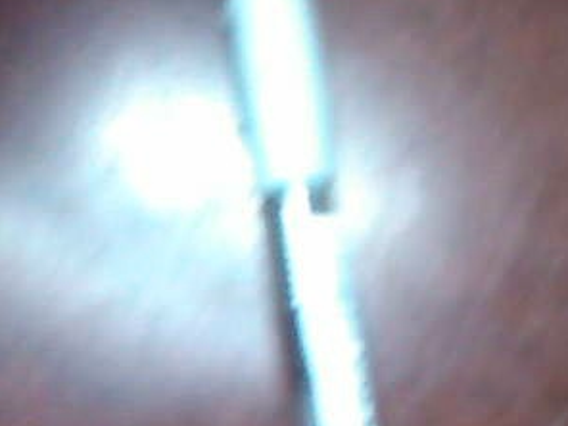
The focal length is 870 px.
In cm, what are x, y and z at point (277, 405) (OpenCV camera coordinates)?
(-0.1, 2.5, 11.3)

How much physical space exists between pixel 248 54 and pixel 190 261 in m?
0.028

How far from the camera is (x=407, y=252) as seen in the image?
4.62 inches

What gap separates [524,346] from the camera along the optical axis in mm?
114

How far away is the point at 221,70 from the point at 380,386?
0.049 metres

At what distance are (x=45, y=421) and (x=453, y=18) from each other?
0.077 metres

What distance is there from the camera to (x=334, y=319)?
11.4 cm

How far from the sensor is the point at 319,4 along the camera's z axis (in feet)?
0.414

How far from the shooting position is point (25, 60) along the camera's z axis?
0.414 ft

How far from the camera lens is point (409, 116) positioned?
0.122 m

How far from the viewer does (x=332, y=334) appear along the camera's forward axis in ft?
0.372

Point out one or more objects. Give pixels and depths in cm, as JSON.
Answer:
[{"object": "ballpoint", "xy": [309, 407], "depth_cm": 11.3}]

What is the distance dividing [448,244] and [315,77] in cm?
2.9

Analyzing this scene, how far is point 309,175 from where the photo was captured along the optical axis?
113 mm

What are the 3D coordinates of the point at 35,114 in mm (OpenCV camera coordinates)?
(-33, -13, 124)
